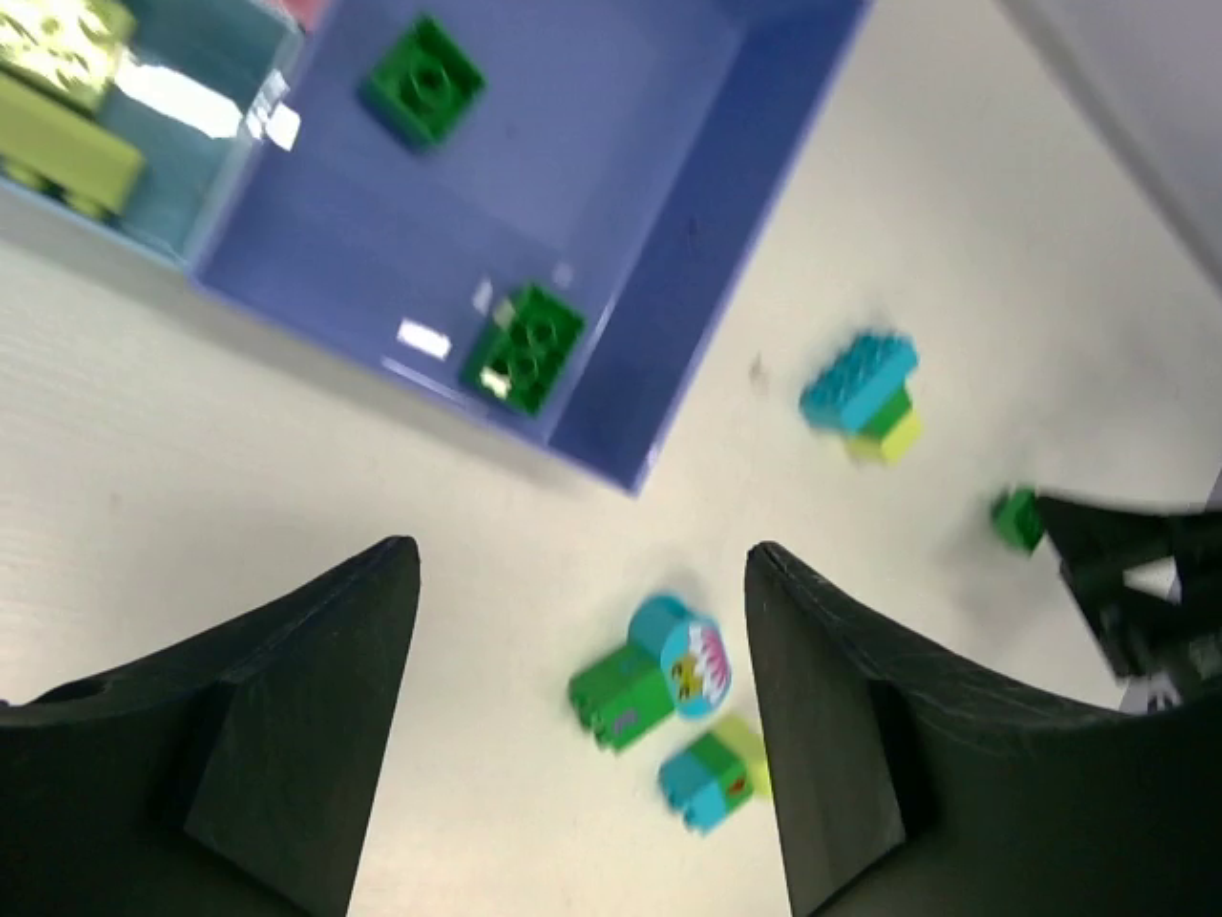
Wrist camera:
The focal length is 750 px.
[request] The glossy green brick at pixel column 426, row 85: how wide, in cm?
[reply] 4 centimeters.
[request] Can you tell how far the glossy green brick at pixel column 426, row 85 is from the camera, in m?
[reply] 0.26 meters.
